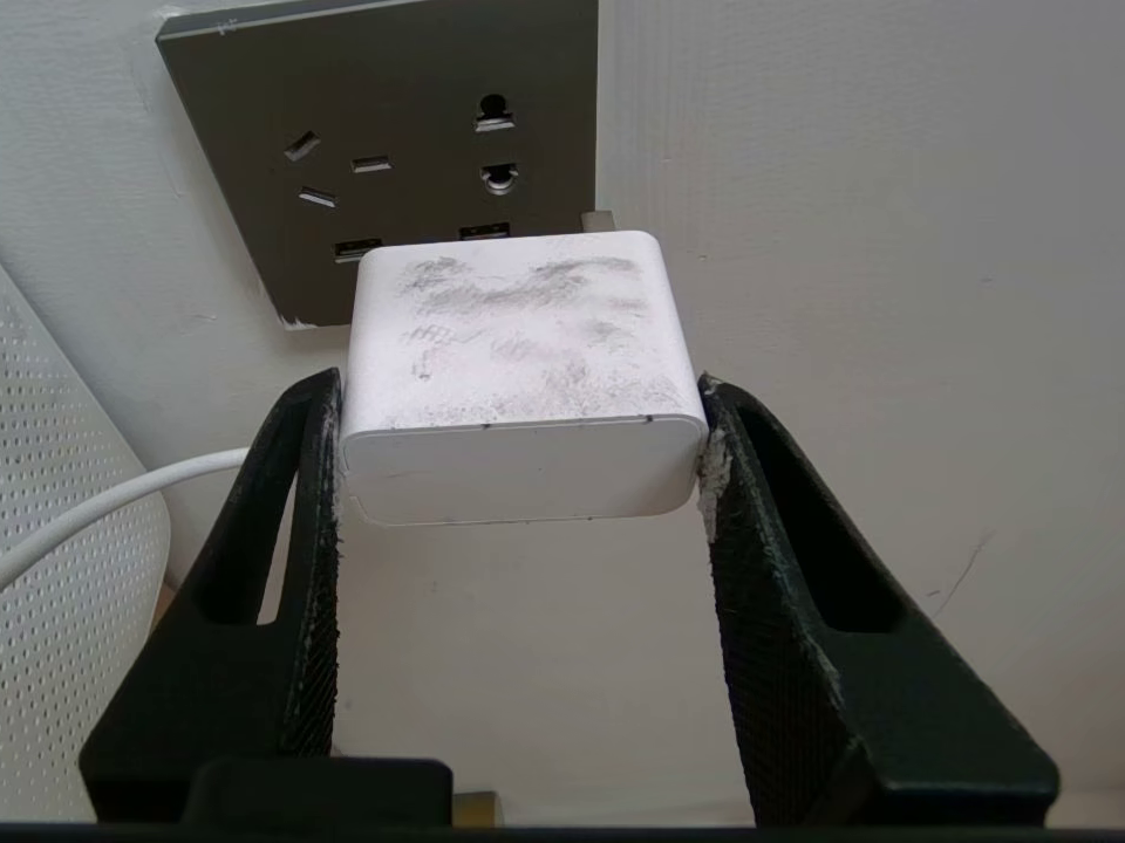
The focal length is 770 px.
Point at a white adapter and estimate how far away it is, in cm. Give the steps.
Location: (523, 405)
Opposite edges: (346, 387), (692, 370)
Size in the image = √((692 - 346)² + (387 - 370)²) = 346 px
True size ≈ 5.5 cm
Distance = focal length · true size / size in the image = 770 · 5.5 / 346 = 12.2 cm
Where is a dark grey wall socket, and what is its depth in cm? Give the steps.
Location: (397, 118)
Opposite edges: (210, 162), (594, 162)
Size in the image = 594 - 210 = 384 px
True size ≈ 7.9 cm
Distance = focal length · true size / size in the image = 770 · 7.9 / 384 = 15.8 cm
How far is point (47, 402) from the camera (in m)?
0.212
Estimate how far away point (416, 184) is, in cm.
16.2
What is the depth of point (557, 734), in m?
0.540
